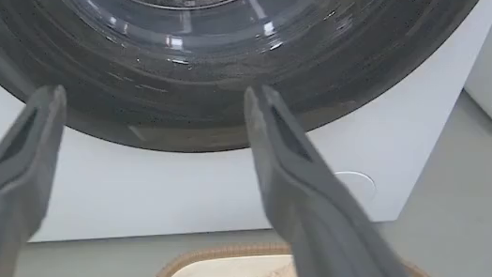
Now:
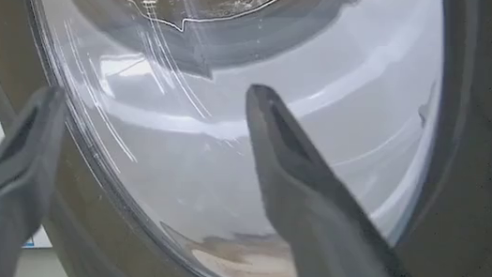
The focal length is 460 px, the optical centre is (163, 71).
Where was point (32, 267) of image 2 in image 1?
[31, 260]
